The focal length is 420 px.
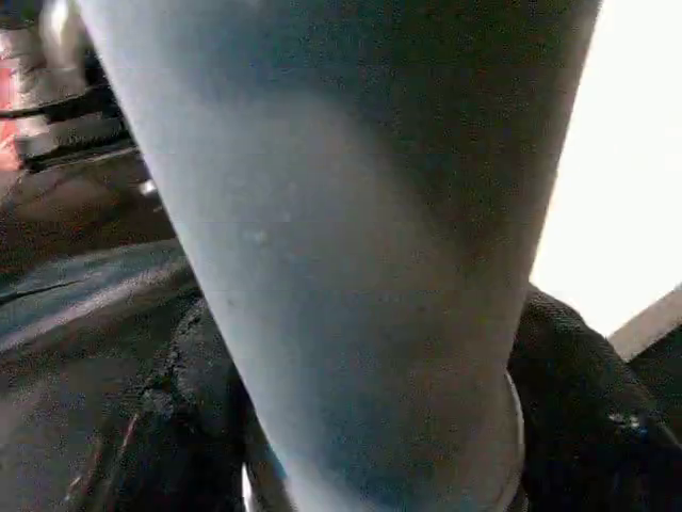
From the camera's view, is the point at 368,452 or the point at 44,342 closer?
the point at 368,452

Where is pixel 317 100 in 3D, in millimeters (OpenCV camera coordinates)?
(-2, -13, 35)

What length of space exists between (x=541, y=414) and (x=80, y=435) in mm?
160

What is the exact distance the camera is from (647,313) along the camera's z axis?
137 mm

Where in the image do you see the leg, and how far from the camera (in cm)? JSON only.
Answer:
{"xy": [352, 235], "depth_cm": 4.2}

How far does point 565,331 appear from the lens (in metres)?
0.075

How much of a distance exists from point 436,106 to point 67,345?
0.696ft

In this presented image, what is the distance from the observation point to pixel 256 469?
7.5 cm

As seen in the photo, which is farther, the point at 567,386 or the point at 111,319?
the point at 111,319

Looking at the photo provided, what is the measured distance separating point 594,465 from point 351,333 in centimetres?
4.3

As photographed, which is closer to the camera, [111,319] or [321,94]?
[321,94]

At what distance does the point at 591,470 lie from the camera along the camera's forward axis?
61 mm

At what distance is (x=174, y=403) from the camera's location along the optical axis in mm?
62

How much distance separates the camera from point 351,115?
0.036m

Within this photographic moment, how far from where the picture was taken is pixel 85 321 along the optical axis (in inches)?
7.95

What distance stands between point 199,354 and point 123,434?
17mm

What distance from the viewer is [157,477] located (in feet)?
0.187

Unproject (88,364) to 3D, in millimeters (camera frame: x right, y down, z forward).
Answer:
(-110, 45, 181)
